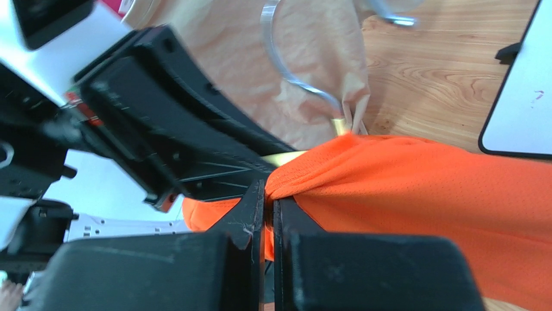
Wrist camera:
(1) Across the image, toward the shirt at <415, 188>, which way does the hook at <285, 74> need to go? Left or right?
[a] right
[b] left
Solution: a
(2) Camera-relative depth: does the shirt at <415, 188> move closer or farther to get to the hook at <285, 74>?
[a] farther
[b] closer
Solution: a
